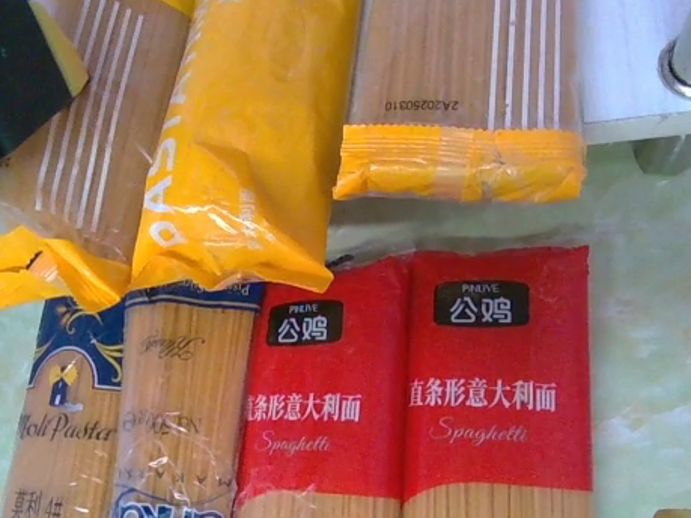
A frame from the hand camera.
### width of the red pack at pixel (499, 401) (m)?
Approximately 0.074 metres.

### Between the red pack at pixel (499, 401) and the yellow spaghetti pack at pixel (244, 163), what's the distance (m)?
Approximately 0.136 metres.

